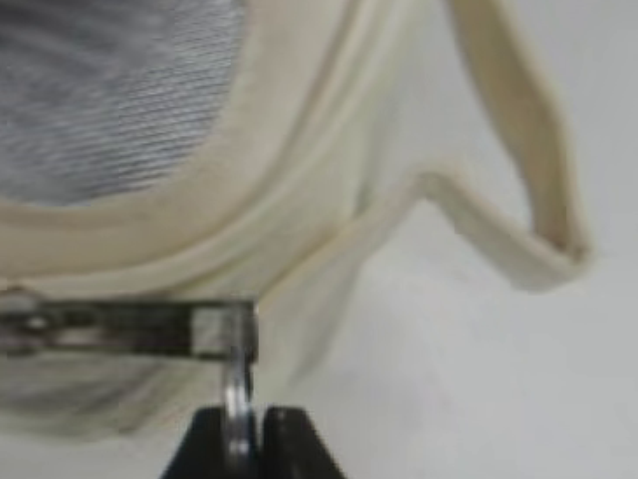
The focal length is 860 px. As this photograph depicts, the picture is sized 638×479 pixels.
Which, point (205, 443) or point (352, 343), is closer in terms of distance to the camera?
point (205, 443)

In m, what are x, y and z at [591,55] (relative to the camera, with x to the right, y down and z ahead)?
(0.082, -0.056, 0.271)

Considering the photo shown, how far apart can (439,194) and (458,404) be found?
0.198 feet

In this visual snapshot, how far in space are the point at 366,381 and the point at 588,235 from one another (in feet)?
0.244

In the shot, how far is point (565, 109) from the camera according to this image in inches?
10.44

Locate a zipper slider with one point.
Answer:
(109,329)

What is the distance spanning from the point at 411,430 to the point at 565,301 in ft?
0.183

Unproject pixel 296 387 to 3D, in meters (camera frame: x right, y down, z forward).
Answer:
(-0.006, 0.041, 0.240)

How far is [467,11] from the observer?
0.274 m

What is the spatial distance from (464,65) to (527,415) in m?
0.107

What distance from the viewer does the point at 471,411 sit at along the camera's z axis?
0.777 ft

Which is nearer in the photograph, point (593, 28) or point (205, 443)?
point (205, 443)

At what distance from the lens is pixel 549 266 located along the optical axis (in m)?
0.249

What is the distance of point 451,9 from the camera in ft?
0.904

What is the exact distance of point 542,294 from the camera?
0.810 ft

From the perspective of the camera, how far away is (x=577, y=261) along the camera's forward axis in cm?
24.8

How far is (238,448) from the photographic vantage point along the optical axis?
10.3cm

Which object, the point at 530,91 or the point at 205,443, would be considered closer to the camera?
the point at 205,443
